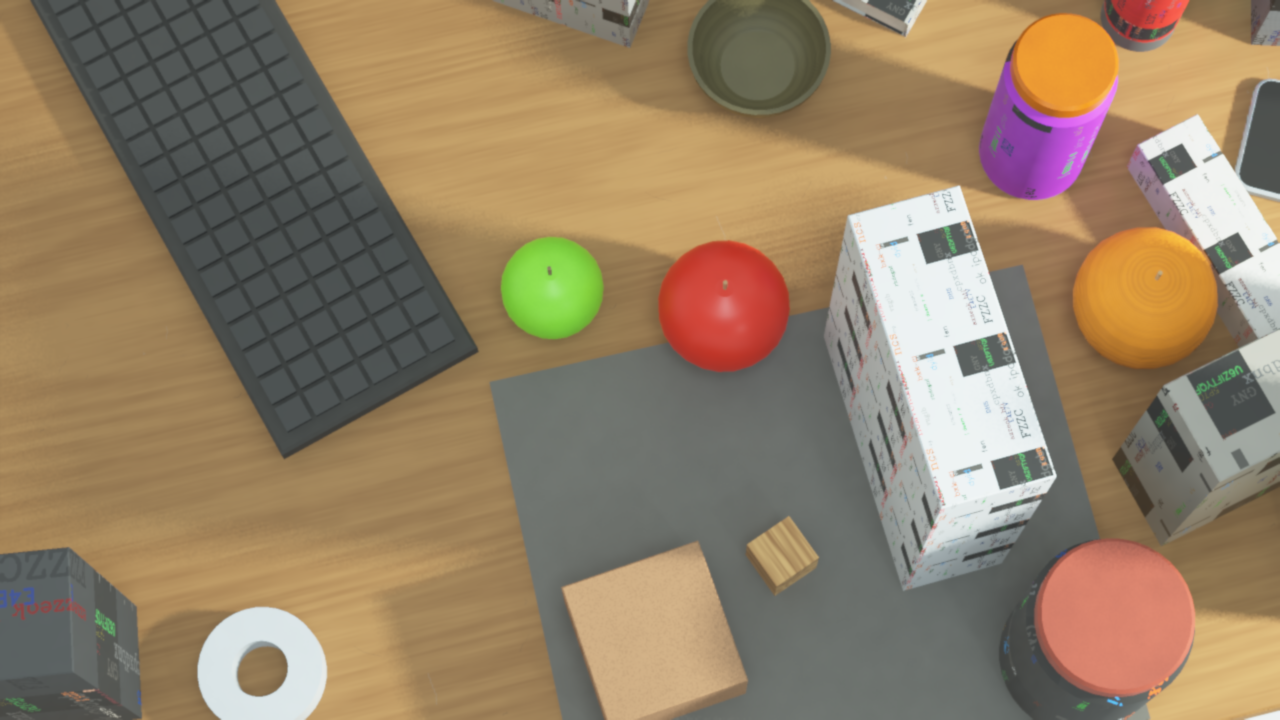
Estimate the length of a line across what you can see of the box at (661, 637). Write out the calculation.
Real size ~ 8.1 cm
Endpoints: (585, 663), (724, 616)
Size in pixels = sqrt((724 - 585)**2 + (663 - 616)**2) = 147 px
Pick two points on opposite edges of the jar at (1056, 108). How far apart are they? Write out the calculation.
Real size ~ 6.1 cm
Endpoints: (996, 89), (1100, 123)
Size in pixels = sqrt((1100 - 996)**2 + (123 - 89)**2) = 109 px
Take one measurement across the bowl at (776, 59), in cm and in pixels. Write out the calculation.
Real size ~ 8.5 cm
Endpoints: (688, 59), (829, 59)
Size in pixels = 829 - 688 = 141 px
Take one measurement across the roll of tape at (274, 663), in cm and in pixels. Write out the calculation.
Real size ~ 7.1 cm
Endpoints: (199, 663), (325, 663)
Size in pixels = 325 - 199 = 126 px
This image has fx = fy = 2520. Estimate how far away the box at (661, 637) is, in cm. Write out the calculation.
Distance = focal length * real size / size in pixels = 2520 * 8.1 / 147 = 138.9 cm
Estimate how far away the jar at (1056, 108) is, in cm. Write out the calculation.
Distance = focal length * real size / size in pixels = 2520 * 6.1 / 109 = 141.0 cm
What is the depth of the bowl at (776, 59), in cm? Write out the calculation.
Distance = focal length * real size / size in pixels = 2520 * 8.5 / 141 = 151.9 cm
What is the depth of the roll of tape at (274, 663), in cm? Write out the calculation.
Distance = focal length * real size / size in pixels = 2520 * 7.1 / 126 = 142.0 cm
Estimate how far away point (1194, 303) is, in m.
1.417
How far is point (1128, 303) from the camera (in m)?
1.415
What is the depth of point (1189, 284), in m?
1.417
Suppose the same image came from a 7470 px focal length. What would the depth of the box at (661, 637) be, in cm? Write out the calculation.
Distance = focal length * real size / size in pixels = 7470 * 8.1 / 147 = 411.6 cm
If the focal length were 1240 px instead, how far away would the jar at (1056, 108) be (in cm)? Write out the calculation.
Distance = focal length * real size / size in pixels = 1240 * 6.1 / 109 = 69.4 cm
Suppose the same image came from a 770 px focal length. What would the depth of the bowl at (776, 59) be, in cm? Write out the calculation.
Distance = focal length * real size / size in pixels = 770 * 8.5 / 141 = 46.4 cm
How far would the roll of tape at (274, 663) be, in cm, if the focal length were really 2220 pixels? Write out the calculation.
Distance = focal length * real size / size in pixels = 2220 * 7.1 / 126 = 125.1 cm
